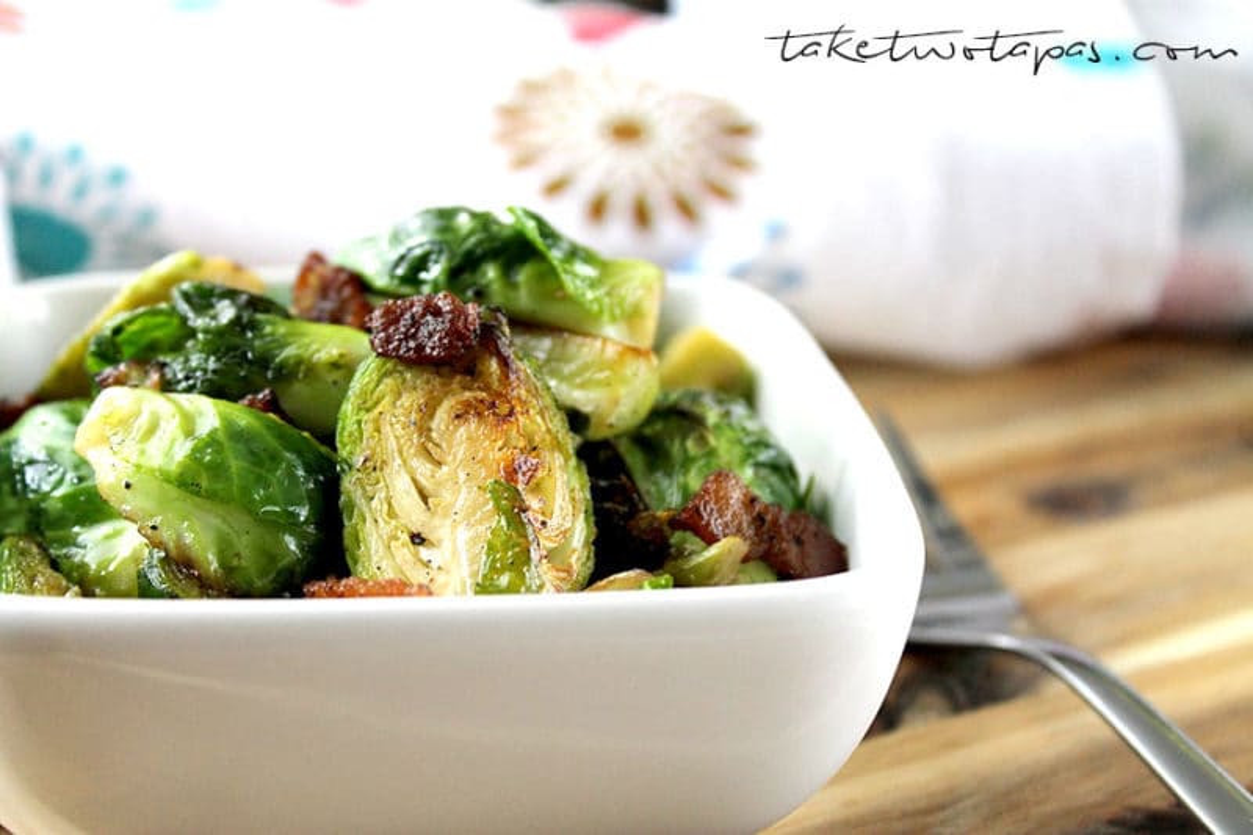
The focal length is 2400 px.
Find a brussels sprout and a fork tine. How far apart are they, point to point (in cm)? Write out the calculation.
Brussels sprout: at (511, 273), depth ≈ 28.9 cm
Fork tine: at (946, 550), depth ≈ 35.0 cm
Gap in the image plane ≈ 7.1 cm
Depth gap = 35.0 - 28.9 = 6.1 cm
Straight-line distance = √(gap in the image plane² + depth gap²) = √(7.1² + 6.1²) = 9.4 cm
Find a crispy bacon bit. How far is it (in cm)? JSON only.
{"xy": [761, 528], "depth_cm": 26.8}
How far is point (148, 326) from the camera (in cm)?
28.5
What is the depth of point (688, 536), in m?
0.267
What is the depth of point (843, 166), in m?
0.438
